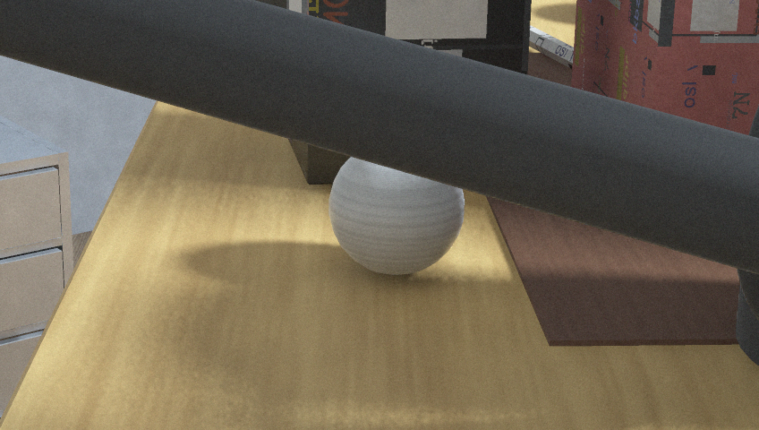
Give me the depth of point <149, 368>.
~40.1 cm
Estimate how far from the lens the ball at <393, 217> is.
~44.3 cm
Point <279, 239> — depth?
~49.3 cm
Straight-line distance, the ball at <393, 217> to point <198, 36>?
~17.9 cm
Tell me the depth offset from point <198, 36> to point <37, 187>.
~160.8 cm
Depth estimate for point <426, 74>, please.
~26.5 cm
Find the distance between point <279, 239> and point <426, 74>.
~23.3 cm
